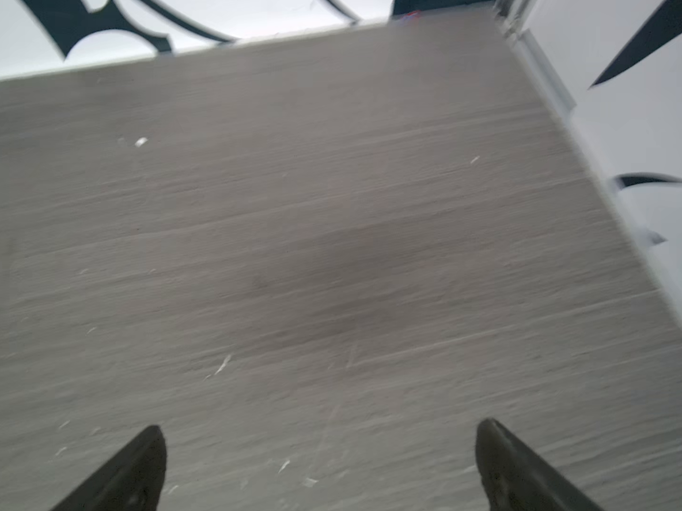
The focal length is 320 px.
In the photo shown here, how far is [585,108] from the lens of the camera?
314mm

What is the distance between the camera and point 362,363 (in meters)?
0.222

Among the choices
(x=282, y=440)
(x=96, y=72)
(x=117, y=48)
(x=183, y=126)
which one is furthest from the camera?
(x=117, y=48)

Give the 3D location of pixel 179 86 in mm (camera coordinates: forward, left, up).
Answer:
(311, 163, 159)

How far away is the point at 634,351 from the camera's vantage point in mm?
231

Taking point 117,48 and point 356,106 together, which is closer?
point 356,106

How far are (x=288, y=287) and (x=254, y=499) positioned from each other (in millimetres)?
125

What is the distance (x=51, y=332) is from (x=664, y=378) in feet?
1.404

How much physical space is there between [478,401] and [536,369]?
47mm

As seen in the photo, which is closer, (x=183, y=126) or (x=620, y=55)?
(x=183, y=126)

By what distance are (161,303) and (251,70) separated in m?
0.232

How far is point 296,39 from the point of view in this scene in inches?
13.32

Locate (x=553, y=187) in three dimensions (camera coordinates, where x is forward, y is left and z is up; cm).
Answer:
(27.9, -18.0, 5.5)

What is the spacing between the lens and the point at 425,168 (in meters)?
0.281

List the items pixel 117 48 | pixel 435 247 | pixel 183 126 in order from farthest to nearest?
pixel 117 48
pixel 183 126
pixel 435 247

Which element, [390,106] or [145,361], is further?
[390,106]

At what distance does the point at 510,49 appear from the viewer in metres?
0.339

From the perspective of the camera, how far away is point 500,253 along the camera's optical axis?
25.4cm

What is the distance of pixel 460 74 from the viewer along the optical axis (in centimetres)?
32.3

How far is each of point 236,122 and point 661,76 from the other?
15.19 inches

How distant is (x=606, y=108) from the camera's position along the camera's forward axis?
316 millimetres

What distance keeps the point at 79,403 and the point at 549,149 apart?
0.414 meters

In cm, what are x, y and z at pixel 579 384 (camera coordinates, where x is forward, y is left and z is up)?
(22.2, -15.9, -8.1)
